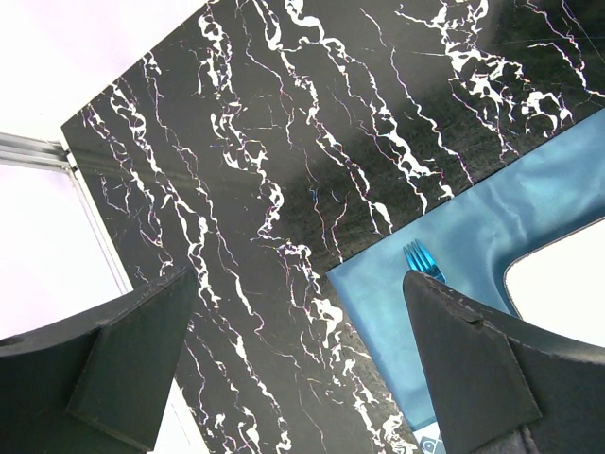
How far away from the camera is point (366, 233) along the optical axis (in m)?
0.410

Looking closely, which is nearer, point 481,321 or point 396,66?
point 481,321

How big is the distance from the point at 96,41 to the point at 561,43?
507 millimetres

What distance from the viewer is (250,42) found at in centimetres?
44.6

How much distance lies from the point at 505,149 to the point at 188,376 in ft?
1.519

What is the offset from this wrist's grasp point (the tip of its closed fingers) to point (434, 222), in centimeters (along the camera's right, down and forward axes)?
(13.9, -2.7, 23.7)

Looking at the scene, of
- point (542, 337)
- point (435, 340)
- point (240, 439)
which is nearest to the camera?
point (542, 337)

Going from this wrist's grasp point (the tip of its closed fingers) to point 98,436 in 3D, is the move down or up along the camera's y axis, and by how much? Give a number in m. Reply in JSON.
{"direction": "down", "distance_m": 0.027}

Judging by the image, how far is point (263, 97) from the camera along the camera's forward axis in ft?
1.453

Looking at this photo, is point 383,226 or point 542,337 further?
point 383,226

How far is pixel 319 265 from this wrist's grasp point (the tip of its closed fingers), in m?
0.280

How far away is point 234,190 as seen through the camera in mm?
457

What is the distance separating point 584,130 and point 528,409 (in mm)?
377

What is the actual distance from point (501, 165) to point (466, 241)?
0.273 ft

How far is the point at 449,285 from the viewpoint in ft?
1.259

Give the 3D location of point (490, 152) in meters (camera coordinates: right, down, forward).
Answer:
(0.189, -0.079, 0.371)

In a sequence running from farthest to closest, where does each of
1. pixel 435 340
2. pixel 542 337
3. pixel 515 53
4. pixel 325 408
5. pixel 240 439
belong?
pixel 240 439 > pixel 325 408 > pixel 515 53 > pixel 435 340 > pixel 542 337

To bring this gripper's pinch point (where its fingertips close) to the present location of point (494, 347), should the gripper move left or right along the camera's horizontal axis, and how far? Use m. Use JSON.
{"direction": "right", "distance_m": 0.045}

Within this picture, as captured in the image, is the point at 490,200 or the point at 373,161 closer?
the point at 490,200

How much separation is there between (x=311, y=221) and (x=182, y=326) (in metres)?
0.300

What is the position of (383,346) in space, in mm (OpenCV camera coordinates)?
(88, 128, 407)

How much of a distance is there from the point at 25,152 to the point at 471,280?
0.600m

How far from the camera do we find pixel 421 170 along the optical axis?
1.284 ft

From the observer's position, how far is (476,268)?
14.77 inches

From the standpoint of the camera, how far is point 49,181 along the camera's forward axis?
0.542m

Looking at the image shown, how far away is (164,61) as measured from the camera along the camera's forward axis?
483 millimetres

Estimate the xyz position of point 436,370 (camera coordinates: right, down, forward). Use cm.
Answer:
(4.2, 4.4, 11.7)
